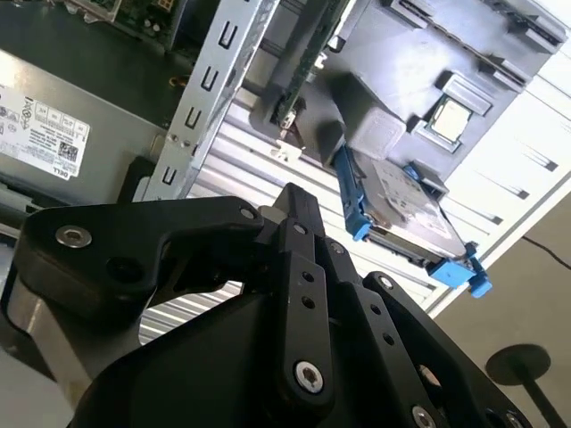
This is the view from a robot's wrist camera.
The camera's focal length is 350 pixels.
(1) So how far is the spot at pixel (x=491, y=193) from the spot at pixel (x=109, y=337)?
A: 86.6 centimeters
B: 42.8 centimeters
C: 175.0 centimeters
D: 21.2 centimeters
Solution: B: 42.8 centimeters
(2) How far away from the viewer does the spot at pixel (x=109, y=337) sit?
A: 3.8 centimeters
B: 6.7 centimeters
Solution: B: 6.7 centimeters
(3) How far does the spot at pixel (x=446, y=80) lie from the point of view of this shot?
A: 108.7 centimeters
B: 58.8 centimeters
C: 200.9 centimeters
D: 31.8 centimeters
Solution: D: 31.8 centimeters
(4) Need depth of the spot at pixel (x=182, y=209) from the camera.
A: 5.8 centimeters
B: 9.7 centimeters
Solution: B: 9.7 centimeters
(5) When you look at this photo, can you tell me which of the two, the spot at pixel (x=459, y=357) or the spot at pixel (x=491, y=193), is positioned farther away from the camera that took it?
A: the spot at pixel (x=459, y=357)
B: the spot at pixel (x=491, y=193)
Solution: B: the spot at pixel (x=491, y=193)
(6) How far back from the lens is the spot at pixel (x=247, y=278)?
A: 11.1 centimeters
B: 22.3 centimeters
Solution: A: 11.1 centimeters
(7) In this photo, does the spot at pixel (x=119, y=117) lie less than 10 centimeters from the point the shot was taken from?
A: No
B: Yes
Solution: A: No
